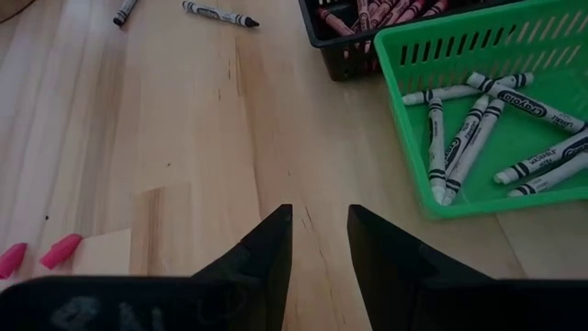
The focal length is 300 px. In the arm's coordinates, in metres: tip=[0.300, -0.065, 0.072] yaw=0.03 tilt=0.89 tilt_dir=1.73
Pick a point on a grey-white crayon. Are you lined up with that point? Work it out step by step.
Grey-white crayon: at (544, 111)
Where the gripper would land, going straight down: (334, 265)
Offset right in the picture ≈ 0.136 m
Offset up in the picture ≈ 0.082 m
Picture right, in the arm's axes = (cos(yaw), sin(yaw)) = (cos(0.03), sin(0.03)) = (1.000, 0.030)
Picture up, in the arm's axes = (-sin(yaw), cos(yaw)) = (-0.030, 1.000)
Move = offset right * picture right + offset up * picture up = 0.136 * (1.000, 0.030) + 0.082 * (-0.030, 1.000) = (0.134, 0.086) m
New position = tip + move = (0.300, -0.065) + (0.134, 0.086) = (0.434, 0.021) m
Length of the move = sqrt(0.134^2 + 0.086^2) = 0.159 m
Lined up (within 0.02 m)? 0.159 >= 0.02, so no
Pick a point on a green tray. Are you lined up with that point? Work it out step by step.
Green tray: at (521, 37)
Where the gripper would land, going straight down: (334, 265)
Offset right in the picture ≈ 0.124 m
Offset up in the picture ≈ 0.120 m
Picture right, in the arm's axes = (cos(yaw), sin(yaw)) = (cos(0.03), sin(0.03)) = (1.000, 0.030)
Picture up, in the arm's axes = (-sin(yaw), cos(yaw)) = (-0.030, 1.000)
Move = offset right * picture right + offset up * picture up = 0.124 * (1.000, 0.030) + 0.120 * (-0.030, 1.000) = (0.120, 0.124) m
New position = tip + move = (0.300, -0.065) + (0.120, 0.124) = (0.420, 0.059) m
Length of the move = sqrt(0.120^2 + 0.124^2) = 0.173 m
Lined up (within 0.02 m)? 0.173 >= 0.02, so no
